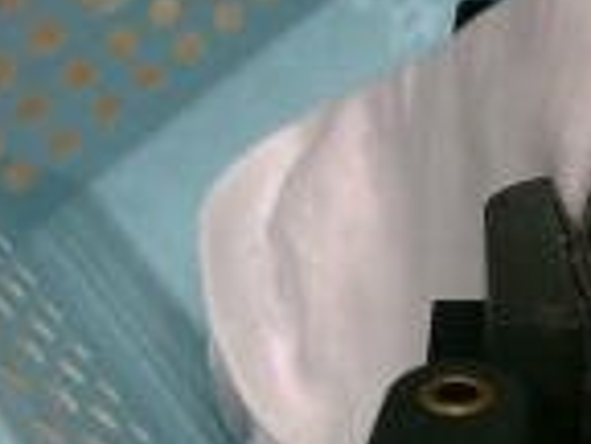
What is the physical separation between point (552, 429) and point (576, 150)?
4.8cm

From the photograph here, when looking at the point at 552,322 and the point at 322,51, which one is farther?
the point at 322,51

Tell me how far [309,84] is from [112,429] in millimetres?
122

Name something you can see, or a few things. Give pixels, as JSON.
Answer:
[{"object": "white cloth", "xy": [441, 219]}]

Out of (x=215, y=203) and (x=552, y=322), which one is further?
(x=215, y=203)

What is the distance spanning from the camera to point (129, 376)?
0.248 m

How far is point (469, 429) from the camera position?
0.219ft

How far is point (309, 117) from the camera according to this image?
232 mm

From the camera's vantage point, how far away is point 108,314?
263 mm

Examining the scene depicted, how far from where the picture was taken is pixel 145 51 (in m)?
0.269

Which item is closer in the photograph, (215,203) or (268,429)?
(268,429)

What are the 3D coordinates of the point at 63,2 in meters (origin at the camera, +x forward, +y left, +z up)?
(0.247, 0.058, 0.057)

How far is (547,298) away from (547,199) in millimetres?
32

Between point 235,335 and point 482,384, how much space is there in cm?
15.6

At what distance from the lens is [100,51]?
0.858 ft

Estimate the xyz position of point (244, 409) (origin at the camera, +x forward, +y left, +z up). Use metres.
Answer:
(0.223, 0.011, -0.045)

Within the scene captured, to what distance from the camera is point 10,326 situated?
8.17 inches

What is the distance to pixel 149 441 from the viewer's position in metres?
0.223
